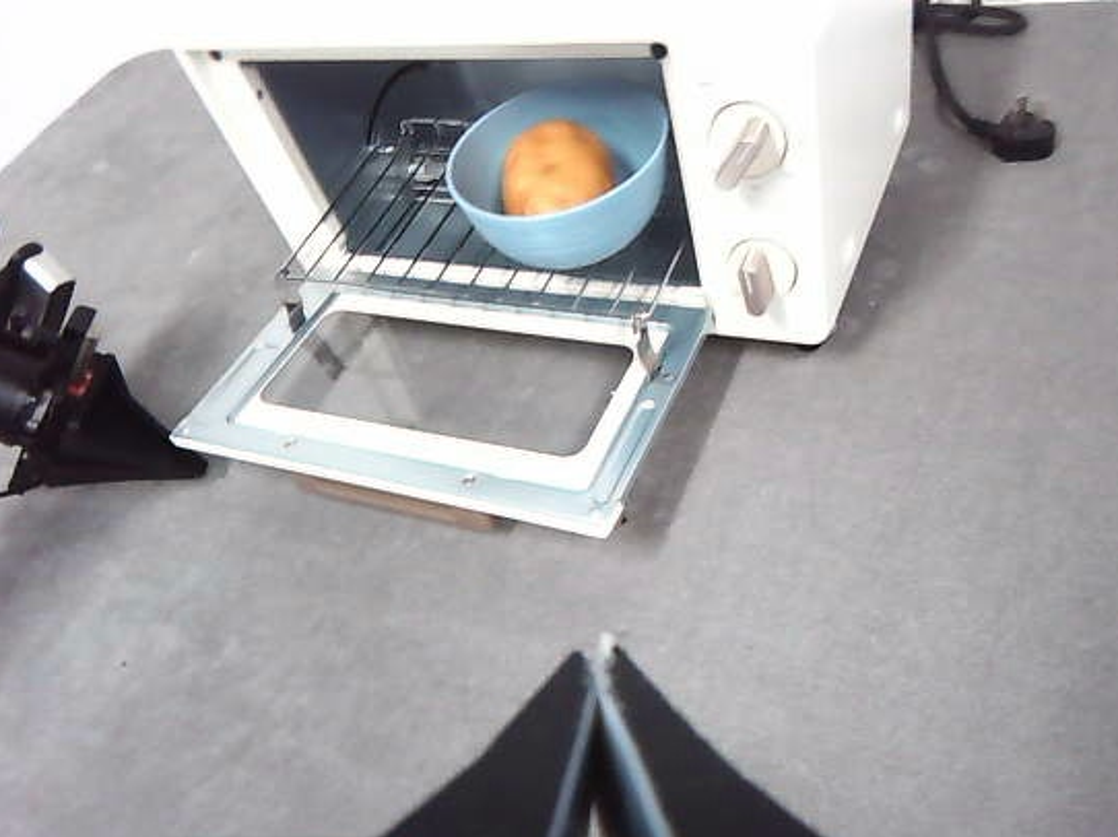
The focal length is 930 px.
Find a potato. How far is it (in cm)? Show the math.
Location: (557, 170)
Opposite edges: (504, 171), (611, 160)
Span in pixels = sqrt((611 - 504)^2 + (171 - 160)^2) = 108 px
Physical span ≈ 5.6 cm
Depth = focal length * physical span / span in pixels = 930 * 5.6 / 108 = 48.2 cm
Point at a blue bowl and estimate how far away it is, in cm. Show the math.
Location: (572, 238)
Opposite edges: (446, 176), (665, 176)
Span in pixels = 665 - 446 = 219 px
Physical span ≈ 11.7 cm
Depth = focal length * physical span / span in pixels = 930 * 11.7 / 219 = 49.7 cm
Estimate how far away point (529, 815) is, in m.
0.09
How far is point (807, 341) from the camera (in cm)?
51.9
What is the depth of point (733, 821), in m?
0.09
